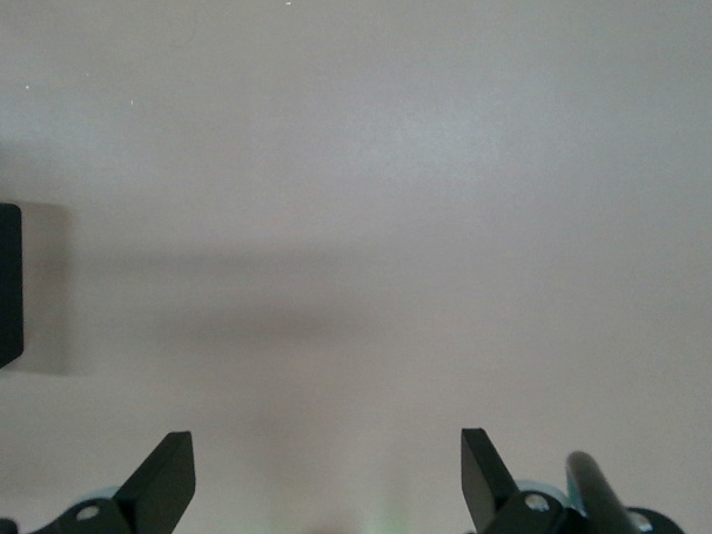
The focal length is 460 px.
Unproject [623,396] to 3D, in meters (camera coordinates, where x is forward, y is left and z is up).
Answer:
(0.651, -0.388, -0.188)

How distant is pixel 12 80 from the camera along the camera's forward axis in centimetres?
59.3

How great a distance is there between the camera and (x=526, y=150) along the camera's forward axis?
1.951 feet

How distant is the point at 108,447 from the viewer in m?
0.68

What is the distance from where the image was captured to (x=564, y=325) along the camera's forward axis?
0.64 meters

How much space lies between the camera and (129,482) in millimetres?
117

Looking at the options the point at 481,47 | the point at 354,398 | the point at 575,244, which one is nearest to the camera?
the point at 481,47

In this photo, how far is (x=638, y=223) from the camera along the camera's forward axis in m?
0.61

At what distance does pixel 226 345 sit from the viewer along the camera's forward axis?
0.65 m

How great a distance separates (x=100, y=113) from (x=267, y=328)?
0.36 metres

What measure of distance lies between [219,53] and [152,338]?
0.40 metres

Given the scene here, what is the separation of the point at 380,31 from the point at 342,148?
0.500 ft

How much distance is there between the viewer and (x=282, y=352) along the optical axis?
651 mm

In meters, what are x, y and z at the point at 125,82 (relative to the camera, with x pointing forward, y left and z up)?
(0.591, 0.301, 0.240)

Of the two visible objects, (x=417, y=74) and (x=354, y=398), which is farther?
(x=354, y=398)

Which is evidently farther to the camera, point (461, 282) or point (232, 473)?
point (232, 473)

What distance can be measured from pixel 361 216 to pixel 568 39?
1.126 feet

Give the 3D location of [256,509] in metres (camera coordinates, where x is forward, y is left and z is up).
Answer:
(0.697, 0.154, -0.377)

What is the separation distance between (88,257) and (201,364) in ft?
0.71

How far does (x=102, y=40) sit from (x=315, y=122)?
0.29 meters

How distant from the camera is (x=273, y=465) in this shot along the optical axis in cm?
68.2

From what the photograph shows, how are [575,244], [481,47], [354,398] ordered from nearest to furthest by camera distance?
[481,47] → [575,244] → [354,398]
